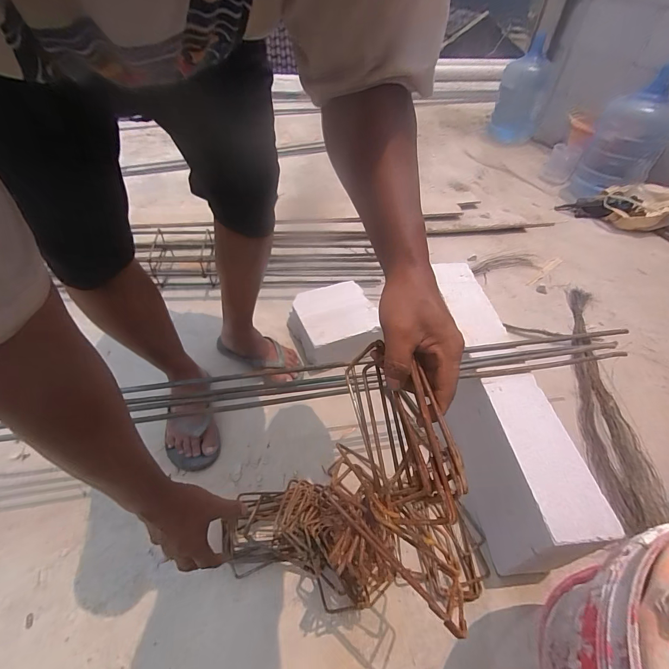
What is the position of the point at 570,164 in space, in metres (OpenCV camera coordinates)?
(1.357, -0.976, 1.995)

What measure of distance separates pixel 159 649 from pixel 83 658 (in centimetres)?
11.1

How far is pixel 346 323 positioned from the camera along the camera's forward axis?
0.906 metres

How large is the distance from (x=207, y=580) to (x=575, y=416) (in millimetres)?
867

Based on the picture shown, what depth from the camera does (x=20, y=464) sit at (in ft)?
2.337

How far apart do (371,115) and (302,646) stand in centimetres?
72.4

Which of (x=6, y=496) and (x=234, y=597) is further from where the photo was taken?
(x=6, y=496)

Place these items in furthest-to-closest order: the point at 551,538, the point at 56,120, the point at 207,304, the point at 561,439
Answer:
the point at 207,304
the point at 561,439
the point at 551,538
the point at 56,120

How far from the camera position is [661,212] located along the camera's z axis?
1639mm

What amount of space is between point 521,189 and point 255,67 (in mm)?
1945

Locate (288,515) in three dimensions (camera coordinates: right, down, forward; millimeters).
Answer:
(-78, 302, 580)

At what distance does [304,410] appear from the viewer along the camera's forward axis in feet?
2.723

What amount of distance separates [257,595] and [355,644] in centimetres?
17.1

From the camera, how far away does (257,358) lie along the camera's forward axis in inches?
33.63

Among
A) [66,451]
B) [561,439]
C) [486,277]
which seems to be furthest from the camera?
[486,277]

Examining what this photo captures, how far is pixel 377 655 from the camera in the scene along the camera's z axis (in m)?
0.533

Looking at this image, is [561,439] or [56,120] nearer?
[56,120]

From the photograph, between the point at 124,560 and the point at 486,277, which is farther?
the point at 486,277

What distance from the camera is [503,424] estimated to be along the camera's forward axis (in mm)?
574

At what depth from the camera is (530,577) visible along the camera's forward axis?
60.7 cm

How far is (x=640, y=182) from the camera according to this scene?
5.768 feet

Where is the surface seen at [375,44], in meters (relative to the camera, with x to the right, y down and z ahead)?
(0.033, -0.236, 0.281)

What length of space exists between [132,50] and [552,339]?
110.9cm
